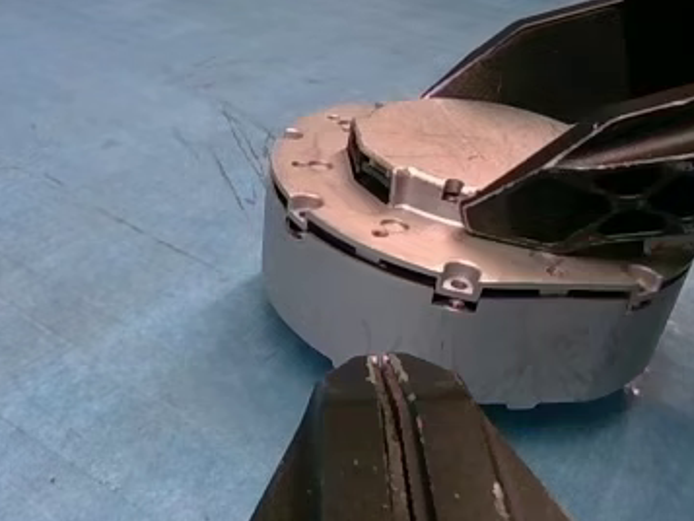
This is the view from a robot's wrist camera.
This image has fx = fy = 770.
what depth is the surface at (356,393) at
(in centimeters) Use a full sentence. The surface at (356,393) appears at a camera distance of 8.3 cm.
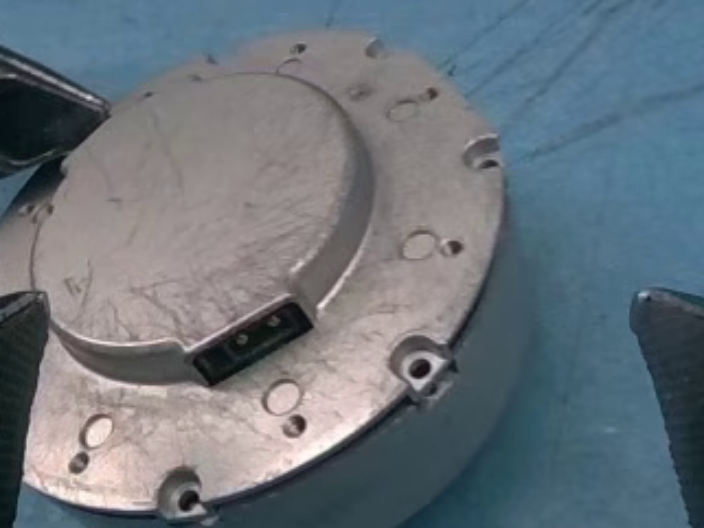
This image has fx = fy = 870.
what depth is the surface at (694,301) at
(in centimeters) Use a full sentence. The surface at (694,301) appears at a camera distance of 9.6 cm.
